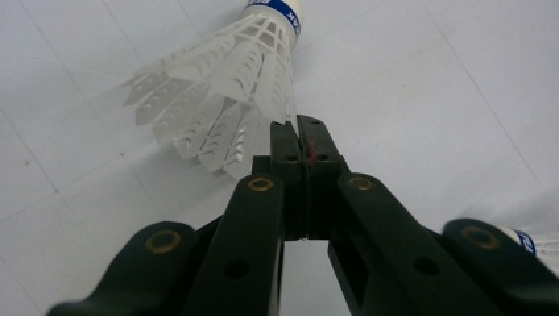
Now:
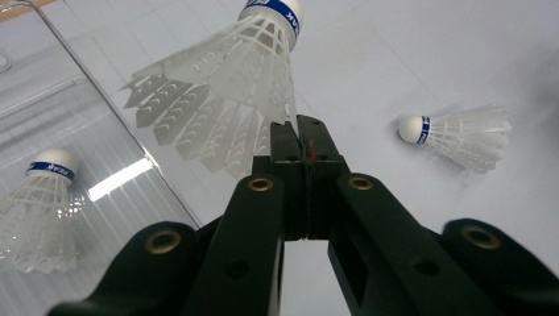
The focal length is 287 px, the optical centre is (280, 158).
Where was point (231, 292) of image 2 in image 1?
on the gripper
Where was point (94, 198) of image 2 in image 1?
out of view
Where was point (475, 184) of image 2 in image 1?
out of view
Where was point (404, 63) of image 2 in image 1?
[489, 104]
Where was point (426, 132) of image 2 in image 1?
hidden
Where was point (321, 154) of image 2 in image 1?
on the gripper
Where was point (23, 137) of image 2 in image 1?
out of view
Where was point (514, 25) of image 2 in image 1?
out of view
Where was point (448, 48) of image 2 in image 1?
out of view
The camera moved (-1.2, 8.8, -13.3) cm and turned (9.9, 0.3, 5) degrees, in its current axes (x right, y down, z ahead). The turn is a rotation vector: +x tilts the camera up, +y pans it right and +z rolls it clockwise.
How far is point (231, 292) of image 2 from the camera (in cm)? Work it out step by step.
In image 1: it moves with the camera, so can't triangulate
Depth by eye ≈ 4.8 cm
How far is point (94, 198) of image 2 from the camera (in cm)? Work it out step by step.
In image 1: out of view, so can't triangulate
Depth by eye ≈ 21.4 cm
